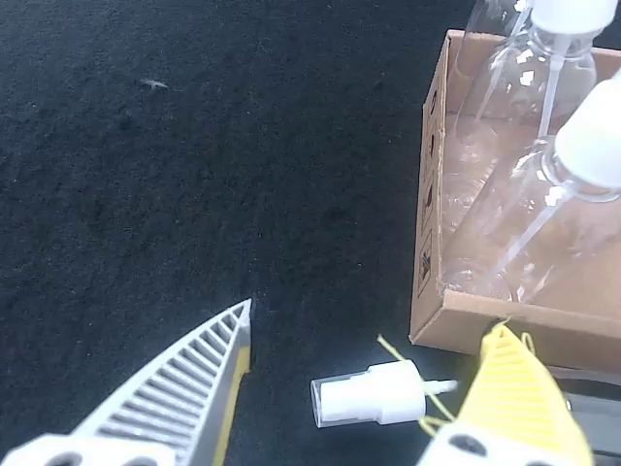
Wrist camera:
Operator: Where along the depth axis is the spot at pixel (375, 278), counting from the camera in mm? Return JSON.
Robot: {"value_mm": 217}
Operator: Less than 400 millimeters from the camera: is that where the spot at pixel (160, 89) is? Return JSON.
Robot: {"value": true}
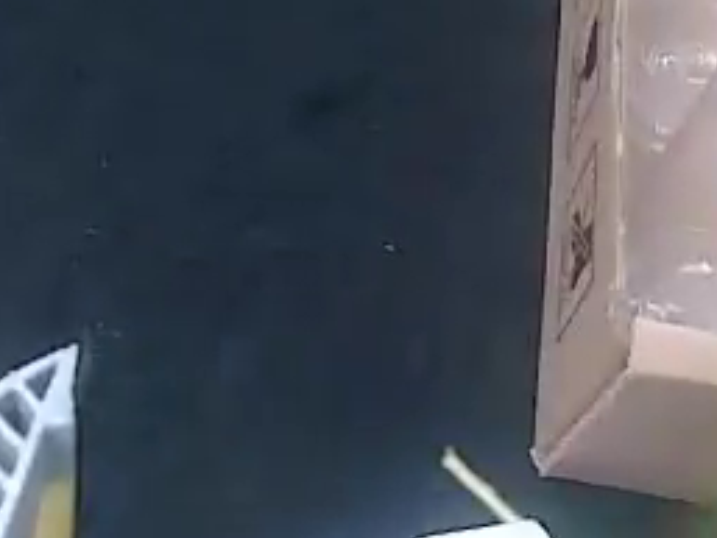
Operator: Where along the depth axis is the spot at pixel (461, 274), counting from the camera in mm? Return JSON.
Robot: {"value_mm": 223}
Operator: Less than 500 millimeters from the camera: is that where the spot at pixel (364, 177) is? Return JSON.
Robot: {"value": true}
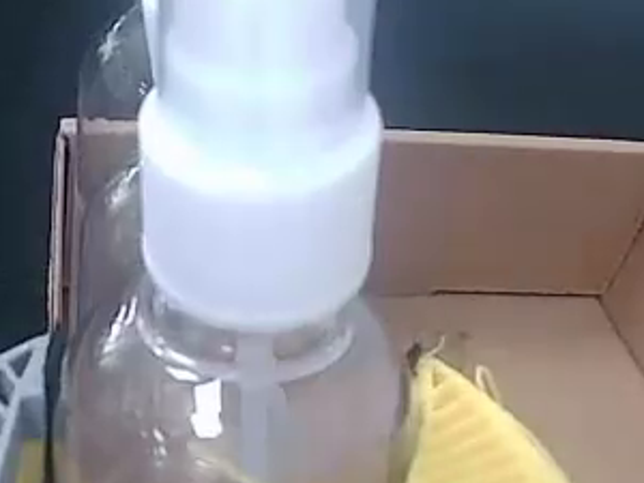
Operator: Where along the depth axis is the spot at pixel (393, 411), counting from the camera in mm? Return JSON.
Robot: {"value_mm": 114}
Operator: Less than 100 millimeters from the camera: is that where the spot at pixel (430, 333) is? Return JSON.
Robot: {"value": false}
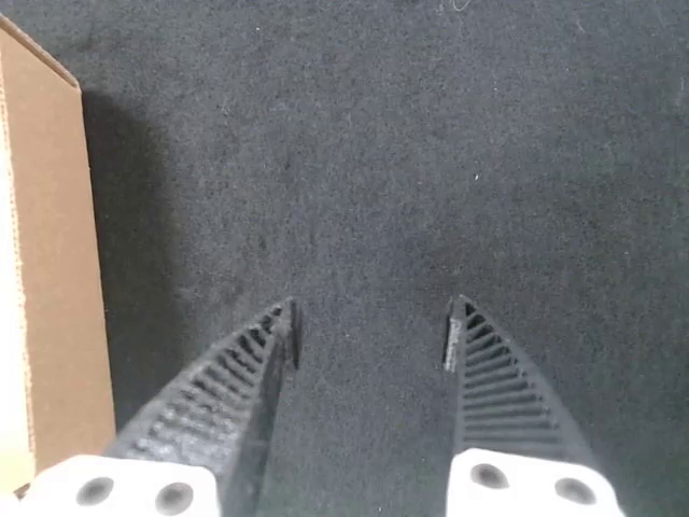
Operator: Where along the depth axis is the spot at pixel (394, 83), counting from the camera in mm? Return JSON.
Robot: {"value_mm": 198}
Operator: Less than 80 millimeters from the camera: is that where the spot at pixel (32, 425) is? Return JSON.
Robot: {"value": false}
